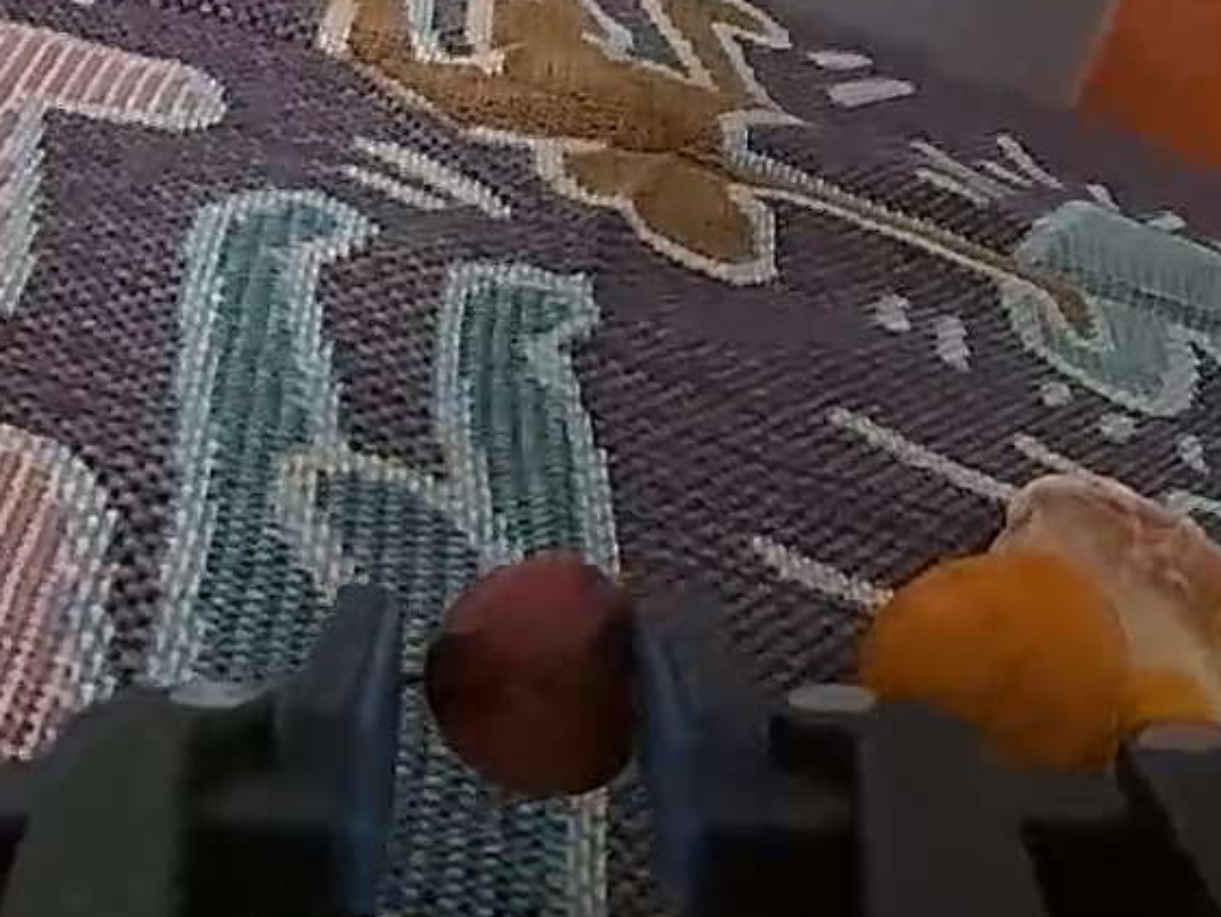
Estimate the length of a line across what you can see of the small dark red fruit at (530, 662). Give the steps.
Actual span ~ 2.2 cm
Edge pixels: (530, 557), (530, 796)
Span in the image = 796 - 557 = 239 px
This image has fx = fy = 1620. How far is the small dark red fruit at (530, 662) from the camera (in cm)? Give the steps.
Depth = focal length * actual span / span in the image = 1620 * 2.2 / 239 = 14.9 cm
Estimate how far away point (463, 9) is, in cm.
39.0
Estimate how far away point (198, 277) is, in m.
0.255
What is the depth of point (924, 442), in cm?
28.7
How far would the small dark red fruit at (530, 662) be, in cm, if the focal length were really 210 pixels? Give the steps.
Depth = focal length * actual span / span in the image = 210 * 2.2 / 239 = 1.9 cm
